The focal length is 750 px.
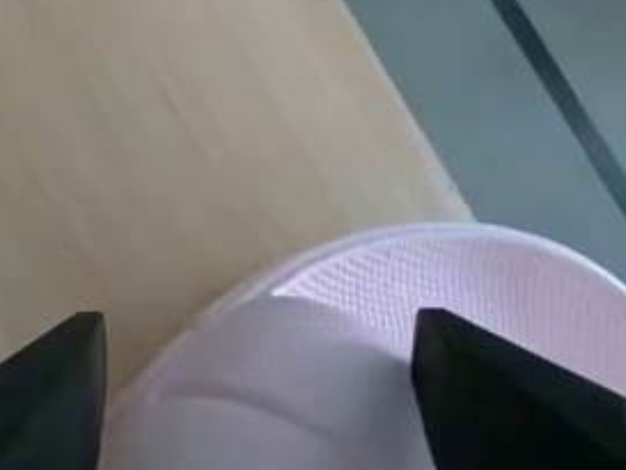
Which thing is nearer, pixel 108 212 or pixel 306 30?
pixel 108 212

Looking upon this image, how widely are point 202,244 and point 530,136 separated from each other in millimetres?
1651

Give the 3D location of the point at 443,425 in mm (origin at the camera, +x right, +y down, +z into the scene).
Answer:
(16, 24, 100)

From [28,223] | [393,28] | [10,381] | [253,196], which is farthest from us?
[393,28]

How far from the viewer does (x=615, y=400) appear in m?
0.08

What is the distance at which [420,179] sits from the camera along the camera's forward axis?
0.575 feet

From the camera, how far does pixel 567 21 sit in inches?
72.59

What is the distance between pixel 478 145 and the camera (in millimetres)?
1620

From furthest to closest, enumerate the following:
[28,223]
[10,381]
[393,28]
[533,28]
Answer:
[533,28] > [393,28] > [28,223] > [10,381]

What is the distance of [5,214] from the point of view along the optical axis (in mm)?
127

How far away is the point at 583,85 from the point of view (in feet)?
5.96

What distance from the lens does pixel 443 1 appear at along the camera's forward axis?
166.6 centimetres

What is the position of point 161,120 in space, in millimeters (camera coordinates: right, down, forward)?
(-31, -23, 146)

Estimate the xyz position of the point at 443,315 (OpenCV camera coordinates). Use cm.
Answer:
(1.8, 1.1, 10.7)

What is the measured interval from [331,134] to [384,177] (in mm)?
16

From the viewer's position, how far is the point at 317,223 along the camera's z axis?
15.9cm

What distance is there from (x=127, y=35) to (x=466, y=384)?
97 millimetres

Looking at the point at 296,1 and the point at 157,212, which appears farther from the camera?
the point at 296,1

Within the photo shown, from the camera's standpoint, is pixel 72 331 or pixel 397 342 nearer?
pixel 72 331

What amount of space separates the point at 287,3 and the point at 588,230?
1.67 m

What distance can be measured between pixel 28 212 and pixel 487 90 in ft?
5.34

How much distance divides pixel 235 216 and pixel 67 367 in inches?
2.84

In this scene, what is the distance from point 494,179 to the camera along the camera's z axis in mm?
1621
